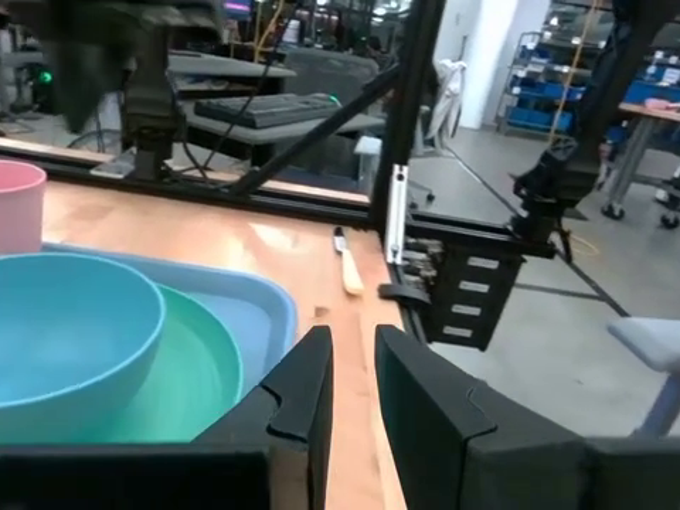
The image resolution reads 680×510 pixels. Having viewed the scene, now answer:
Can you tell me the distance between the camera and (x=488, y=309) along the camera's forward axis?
761 millimetres

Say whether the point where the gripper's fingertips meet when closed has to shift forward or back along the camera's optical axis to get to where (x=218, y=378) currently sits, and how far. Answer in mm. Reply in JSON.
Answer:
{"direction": "forward", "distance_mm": 216}

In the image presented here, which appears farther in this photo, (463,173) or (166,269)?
(463,173)

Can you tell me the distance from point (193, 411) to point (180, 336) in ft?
0.246

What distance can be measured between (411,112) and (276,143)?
0.394m

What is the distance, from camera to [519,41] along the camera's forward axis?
5.688 m

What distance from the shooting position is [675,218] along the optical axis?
4334 millimetres

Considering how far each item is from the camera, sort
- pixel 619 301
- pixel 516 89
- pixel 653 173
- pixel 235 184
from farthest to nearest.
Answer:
pixel 516 89 > pixel 653 173 > pixel 619 301 > pixel 235 184

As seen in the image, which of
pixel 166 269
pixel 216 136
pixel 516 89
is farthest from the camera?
pixel 516 89

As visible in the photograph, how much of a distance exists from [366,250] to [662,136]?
4488 millimetres

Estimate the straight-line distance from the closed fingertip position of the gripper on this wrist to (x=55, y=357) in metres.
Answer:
0.272

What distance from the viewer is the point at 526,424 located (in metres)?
0.063

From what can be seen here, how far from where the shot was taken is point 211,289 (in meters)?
0.458

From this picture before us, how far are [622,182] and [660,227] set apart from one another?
596 millimetres

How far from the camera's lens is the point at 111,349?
29.8cm

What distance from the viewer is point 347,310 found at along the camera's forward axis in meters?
0.488

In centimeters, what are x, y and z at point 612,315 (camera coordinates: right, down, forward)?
(146.9, 32.7, 257.4)

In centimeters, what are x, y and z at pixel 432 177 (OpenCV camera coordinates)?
(82.8, -69.7, 422.5)

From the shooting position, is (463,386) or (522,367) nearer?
(463,386)

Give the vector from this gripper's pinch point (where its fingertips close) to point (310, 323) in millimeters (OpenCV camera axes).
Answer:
(-32, 47, 342)

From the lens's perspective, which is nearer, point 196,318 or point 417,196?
point 196,318

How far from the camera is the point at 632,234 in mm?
3984

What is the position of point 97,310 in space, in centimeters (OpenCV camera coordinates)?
(-17.0, 3.9, 30.7)

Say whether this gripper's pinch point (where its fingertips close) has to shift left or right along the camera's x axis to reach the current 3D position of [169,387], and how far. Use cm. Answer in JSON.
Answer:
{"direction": "left", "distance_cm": 12.3}

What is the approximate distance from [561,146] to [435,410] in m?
0.706

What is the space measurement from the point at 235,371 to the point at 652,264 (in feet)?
12.564

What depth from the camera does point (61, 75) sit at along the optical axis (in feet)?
0.910
